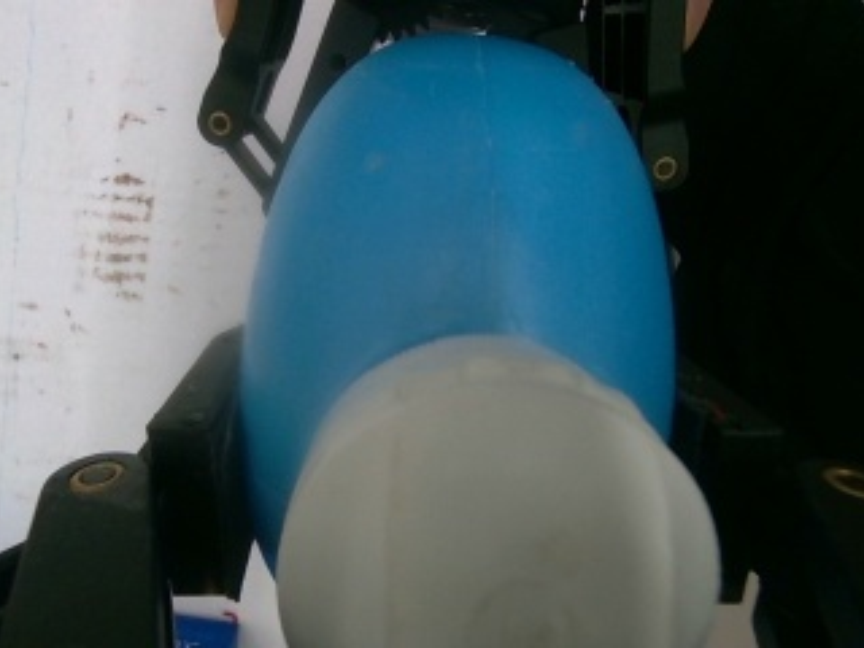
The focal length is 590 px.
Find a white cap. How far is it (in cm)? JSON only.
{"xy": [498, 519], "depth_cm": 4.9}
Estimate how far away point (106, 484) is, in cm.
6.8
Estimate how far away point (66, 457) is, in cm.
35.6
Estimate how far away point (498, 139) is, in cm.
6.6
